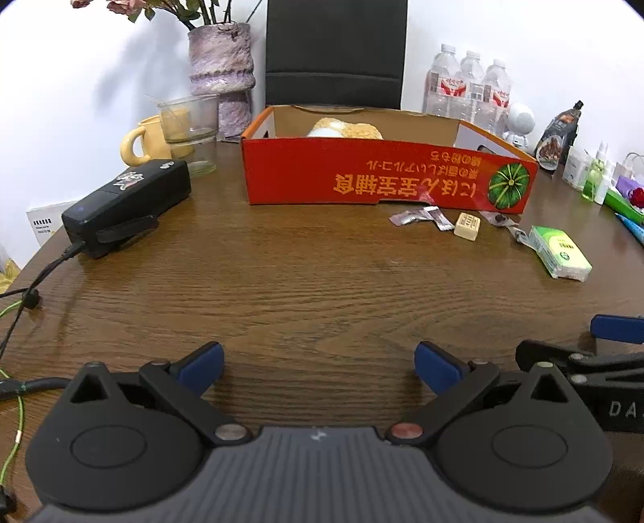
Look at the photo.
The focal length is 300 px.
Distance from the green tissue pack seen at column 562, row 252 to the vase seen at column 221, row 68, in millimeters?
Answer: The distance is about 588 mm.
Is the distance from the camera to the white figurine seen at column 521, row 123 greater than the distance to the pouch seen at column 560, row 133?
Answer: yep
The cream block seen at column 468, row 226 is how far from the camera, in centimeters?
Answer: Roughly 25.6 cm.
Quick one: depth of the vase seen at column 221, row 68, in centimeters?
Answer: Somewhere near 44.3 cm.
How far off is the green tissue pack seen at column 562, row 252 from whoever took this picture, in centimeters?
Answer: 21.7 cm from the camera.
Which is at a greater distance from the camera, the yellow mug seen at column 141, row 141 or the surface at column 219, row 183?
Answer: The yellow mug seen at column 141, row 141 is further.
